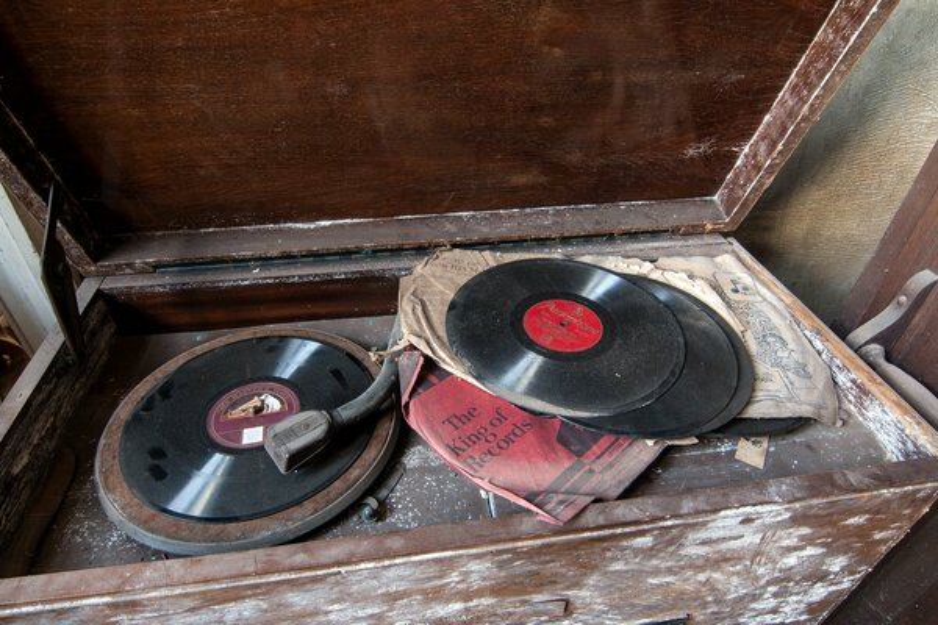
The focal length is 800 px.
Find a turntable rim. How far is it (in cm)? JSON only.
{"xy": [250, 528], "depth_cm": 70.6}
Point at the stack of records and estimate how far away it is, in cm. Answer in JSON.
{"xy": [599, 350], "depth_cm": 82.7}
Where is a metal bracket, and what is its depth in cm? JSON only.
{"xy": [60, 280], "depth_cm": 81.2}
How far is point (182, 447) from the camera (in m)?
0.780
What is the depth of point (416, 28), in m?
0.788
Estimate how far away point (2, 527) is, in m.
0.717
